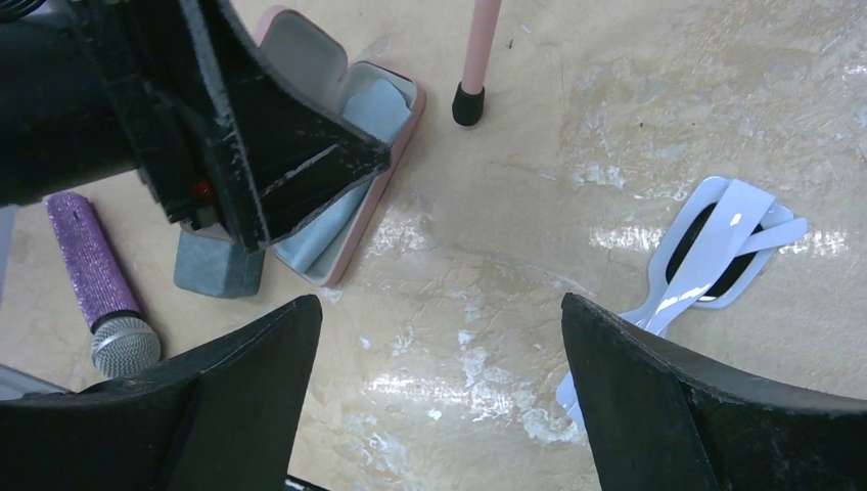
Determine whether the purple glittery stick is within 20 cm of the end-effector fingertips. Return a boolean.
False
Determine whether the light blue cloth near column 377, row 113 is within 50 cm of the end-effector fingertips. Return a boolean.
True
